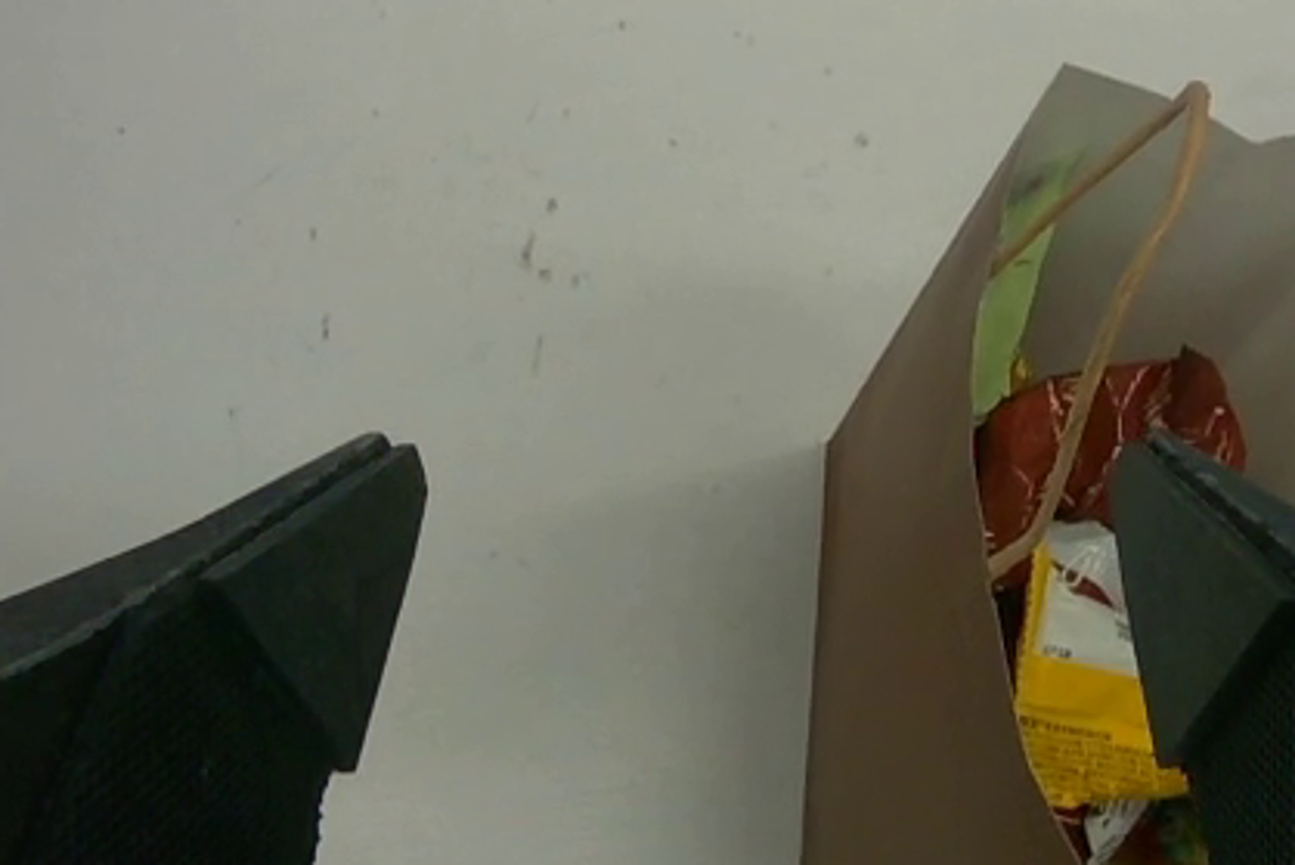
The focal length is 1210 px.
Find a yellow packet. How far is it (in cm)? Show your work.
Location: (1079, 696)
Opposite edges: (1032, 567), (1117, 797)
Apparent span = √((1117 − 1032)² + (797 − 567)²) = 245 px
Physical span ≈ 6.6 cm
Distance from the camera = focal length × physical span / apparent span = 1210 × 6.6 / 245 = 32.6 cm
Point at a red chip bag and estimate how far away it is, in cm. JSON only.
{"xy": [1175, 395], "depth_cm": 33.4}
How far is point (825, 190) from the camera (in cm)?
60.9
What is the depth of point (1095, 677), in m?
0.31
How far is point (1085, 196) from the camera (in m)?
0.33
